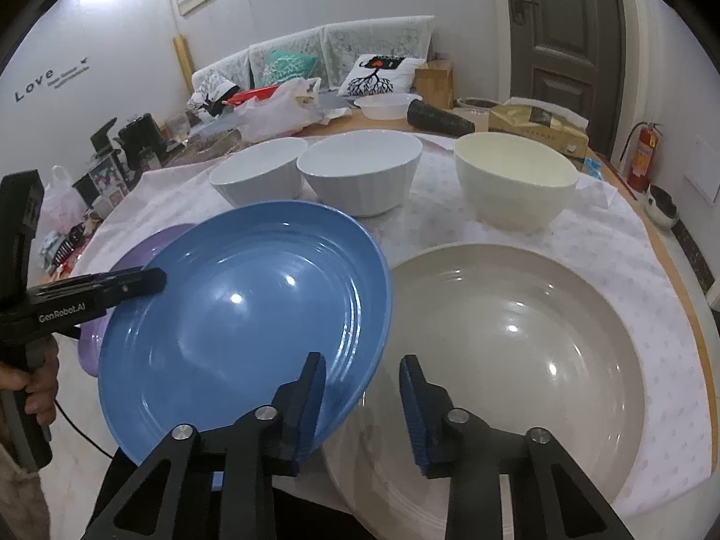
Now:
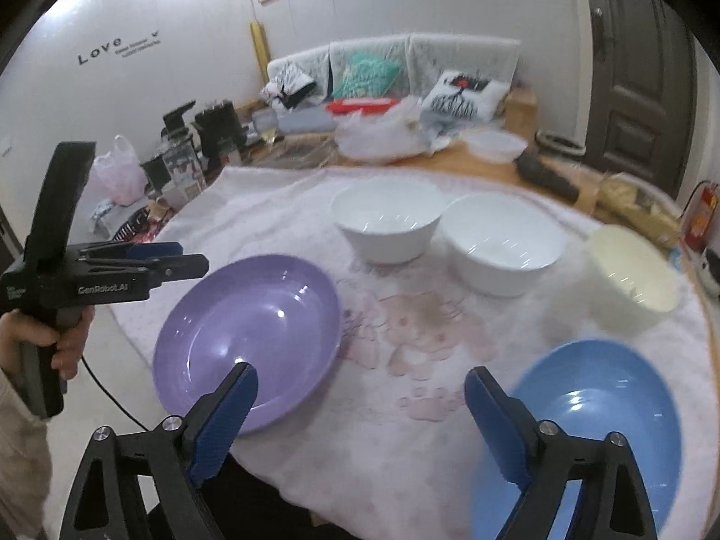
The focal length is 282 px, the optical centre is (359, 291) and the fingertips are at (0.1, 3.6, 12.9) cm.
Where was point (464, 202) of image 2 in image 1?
[325, 143]
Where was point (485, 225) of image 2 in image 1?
[344, 155]
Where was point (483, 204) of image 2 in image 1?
[346, 142]
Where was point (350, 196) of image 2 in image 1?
[231, 165]
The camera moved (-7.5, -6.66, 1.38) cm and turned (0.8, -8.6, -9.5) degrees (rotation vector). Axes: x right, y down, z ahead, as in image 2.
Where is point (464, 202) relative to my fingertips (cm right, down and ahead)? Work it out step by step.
In image 1: (325, 143)
Lens distortion: too large to triangulate
Depth by eye: about 26.4 cm
Right of the camera: about 10.7 cm
Down from the camera: about -9.1 cm
From the fingertips = (right, down, depth) - fingertips = (10.7, -9.1, 26.4) - (0.1, 3.6, 12.9) = (10.6, -12.7, 13.5) cm
Between the fingers? no
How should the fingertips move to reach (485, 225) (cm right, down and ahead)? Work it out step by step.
In image 1: (344, 155)
Lens distortion: too large to triangulate
Depth by eye: about 27.4 cm
Right of the camera: about 13.5 cm
Down from the camera: about -7.0 cm
From the fingertips = (right, down, depth) - fingertips = (13.5, -7.0, 27.4) - (0.1, 3.6, 12.9) = (13.4, -10.6, 14.5) cm
Between the fingers? no
